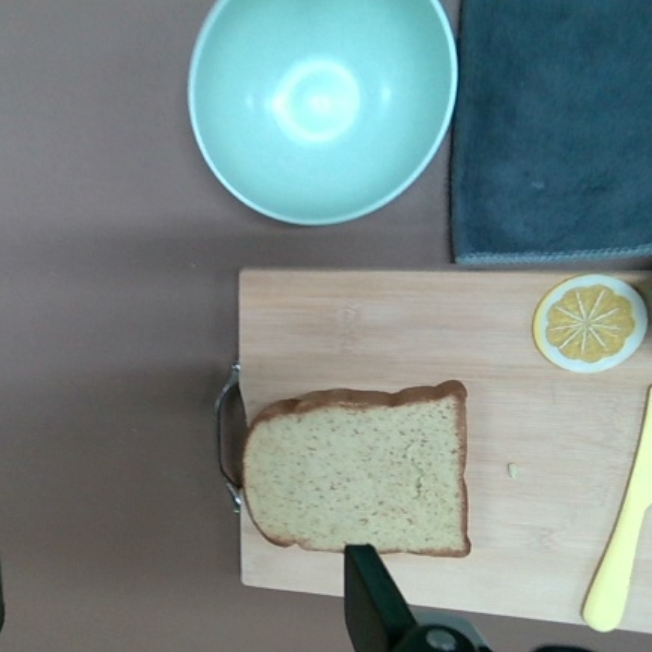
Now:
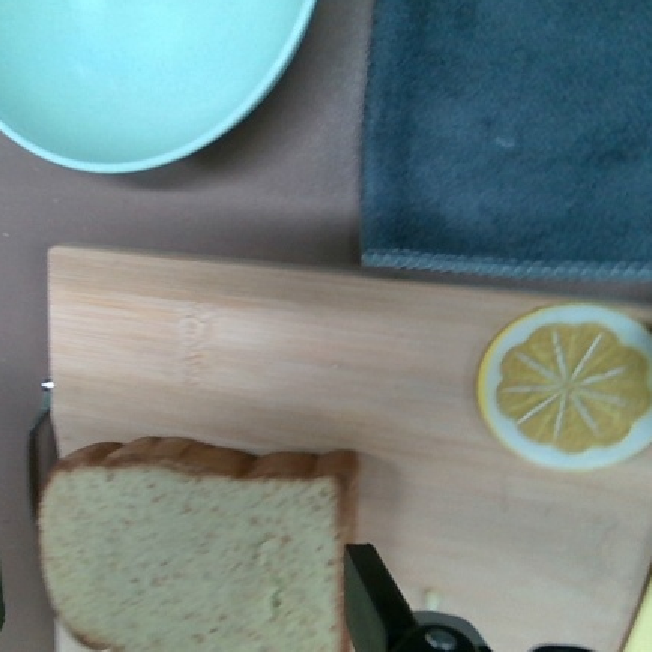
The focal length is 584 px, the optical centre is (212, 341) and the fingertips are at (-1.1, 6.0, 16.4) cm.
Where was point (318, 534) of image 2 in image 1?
[445, 434]
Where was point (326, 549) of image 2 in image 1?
[451, 442]
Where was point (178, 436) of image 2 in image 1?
[336, 388]
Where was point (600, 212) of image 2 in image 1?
[594, 220]
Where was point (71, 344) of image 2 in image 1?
[256, 336]
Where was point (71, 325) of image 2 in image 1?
[257, 322]
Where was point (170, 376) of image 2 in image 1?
[331, 348]
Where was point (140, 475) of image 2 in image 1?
[322, 415]
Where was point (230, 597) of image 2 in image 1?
[387, 487]
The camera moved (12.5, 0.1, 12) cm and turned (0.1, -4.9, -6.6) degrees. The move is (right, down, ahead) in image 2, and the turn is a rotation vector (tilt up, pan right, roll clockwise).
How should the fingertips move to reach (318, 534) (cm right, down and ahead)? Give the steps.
In image 1: (445, 434)
Lens distortion: small
Corrected for the turn = (445, 434) rotated by (-0.1, 4.9, 6.6) degrees = (492, 469)
Disparity in x = 492 - 318 = 174 px
Pixels from centre = 492 - 212 = 280 px
Depth = (focal length * move right - pixels from centre * move ahead) / disparity = (584 * 12.5 - 280 * 12) / 174 = (7300 - 3360) / 174 = 3940 / 174 = 22.6 cm
Right of the camera = (x - centre x) * depth / focal length = (318 - 212) * 22.6 / 584 = 4.1 cm
Down from the camera = (y - centre y) * depth / focal length = (534 - 341) * 22.6 / 584 = 7.5 cm
Offset = (right, down, depth) - fingertips = (4.1, 7.5, 22.6) - (-1.1, 6.0, 16.4) = (5.2, 1.5, 6.2) cm
Would closing now pinch that exact spot? no
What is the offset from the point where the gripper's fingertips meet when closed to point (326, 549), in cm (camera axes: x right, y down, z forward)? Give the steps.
In image 1: (451, 442)
Lens distortion: small
Corrected for the turn = (451, 442) rotated by (-0.1, 4.9, 6.6) degrees = (498, 478)
Disparity in x = 498 - 326 = 172 px
Pixels from centre = 498 - 212 = 286 px
Depth = (focal length * move right - pixels from centre * move ahead) / disparity = (584 * 12.5 - 286 * 12) / 172 = (7300 - 3432) / 172 = 3868 / 172 = 22.5 cm
Right of the camera = (x - centre x) * depth / focal length = (326 - 212) * 22.5 / 584 = 4.4 cm
Down from the camera = (y - centre y) * depth / focal length = (549 - 341) * 22.5 / 584 = 8.0 cm
Offset = (right, down, depth) - fingertips = (4.4, 8.0, 22.5) - (-1.1, 6.0, 16.4) = (5.5, 2.0, 6.1) cm
Would closing now pinch that exact spot? no
